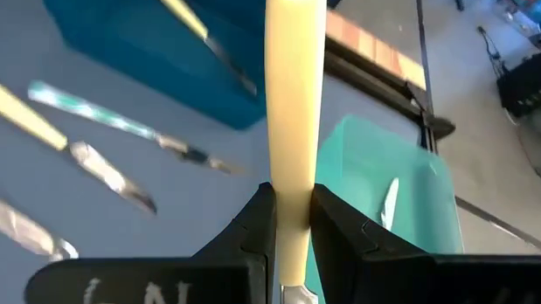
depth of the pale yellow handle near x=294, y=100
(in cm) Return JSON.
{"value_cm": 9.2}
What distance is the point at x=530, y=115 from the camera at (cm)? Return JSON.
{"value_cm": 273.5}
Which is nearer to the camera, would you say: the point at x=277, y=47 or the point at x=183, y=92? Return JSON.
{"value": "point at x=277, y=47"}
What's the camera depth reading for the point at x=384, y=91 (cm)? Return JSON.
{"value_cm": 51.5}
Okay, the point at x=31, y=180 versus the point at x=492, y=39: which one's closer to the camera? Return JSON.
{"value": "point at x=31, y=180"}
What distance separates the point at x=270, y=239 from the camera (cm)? Return JSON.
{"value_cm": 6.8}
In three-dimensional space, how far apart are the pale yellow handle near x=294, y=100 and the point at x=270, y=239 (cm)? Return JSON.
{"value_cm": 4.6}
